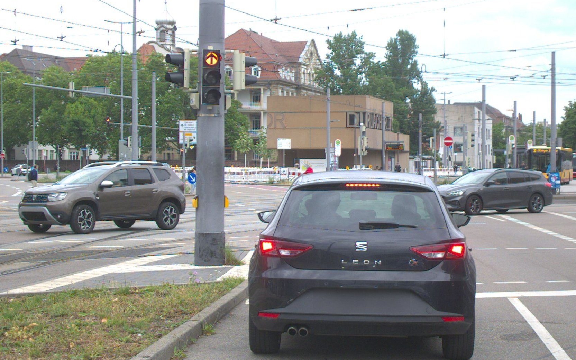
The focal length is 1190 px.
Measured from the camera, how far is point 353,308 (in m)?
8.57

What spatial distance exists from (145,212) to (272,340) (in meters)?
19.7

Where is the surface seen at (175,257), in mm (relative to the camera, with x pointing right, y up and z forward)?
(-1814, -1248, 19136)

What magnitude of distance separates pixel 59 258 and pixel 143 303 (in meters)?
7.76

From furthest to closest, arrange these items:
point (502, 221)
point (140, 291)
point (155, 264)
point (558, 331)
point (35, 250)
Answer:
point (502, 221) > point (35, 250) > point (155, 264) > point (140, 291) > point (558, 331)

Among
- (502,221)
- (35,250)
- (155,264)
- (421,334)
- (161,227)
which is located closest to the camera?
(421,334)

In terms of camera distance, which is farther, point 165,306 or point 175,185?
point 175,185

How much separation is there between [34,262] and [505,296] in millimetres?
8039

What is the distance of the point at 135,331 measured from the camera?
31.5ft

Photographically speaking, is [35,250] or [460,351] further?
[35,250]

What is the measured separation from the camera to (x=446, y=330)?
854 centimetres

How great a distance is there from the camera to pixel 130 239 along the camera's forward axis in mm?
24539

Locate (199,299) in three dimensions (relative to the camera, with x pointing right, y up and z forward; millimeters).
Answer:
(-893, -1200, 11999)

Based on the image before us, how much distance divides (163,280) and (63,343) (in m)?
6.01

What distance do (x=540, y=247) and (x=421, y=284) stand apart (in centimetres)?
1525

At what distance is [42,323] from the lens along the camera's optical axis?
10261 millimetres

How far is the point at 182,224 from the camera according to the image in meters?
29.6

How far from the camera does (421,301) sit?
27.9 feet

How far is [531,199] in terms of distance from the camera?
37992 mm

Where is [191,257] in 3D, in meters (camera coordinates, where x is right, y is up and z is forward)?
(-1.56, -1.25, 19.08)

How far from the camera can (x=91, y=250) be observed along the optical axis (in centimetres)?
2132

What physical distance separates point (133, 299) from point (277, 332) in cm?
358

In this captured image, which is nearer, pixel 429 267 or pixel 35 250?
pixel 429 267
